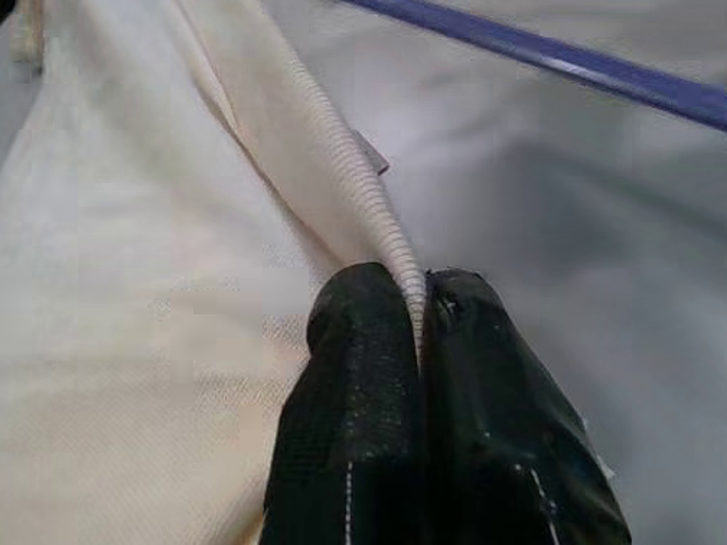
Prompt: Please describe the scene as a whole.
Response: Two dark gripper fingers extend from the bottom of the view and hold the overlocked seam of a pale, cream-toned textile. The textile covers much of the left side, while a grey-white surface with soft shadows lies to the right. A slender blue-purple bar crosses the upper right corner.

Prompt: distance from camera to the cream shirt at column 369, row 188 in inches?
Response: Approx. 3.7 inches.

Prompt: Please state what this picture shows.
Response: The picture shows a black two-fingered gripper pinching the stitched edge of a cream-coloured piece of fabric.

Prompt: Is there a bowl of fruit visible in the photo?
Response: No, there is no bowl of fruit visible.

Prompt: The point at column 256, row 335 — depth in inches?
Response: Approx. 4.3 inches.

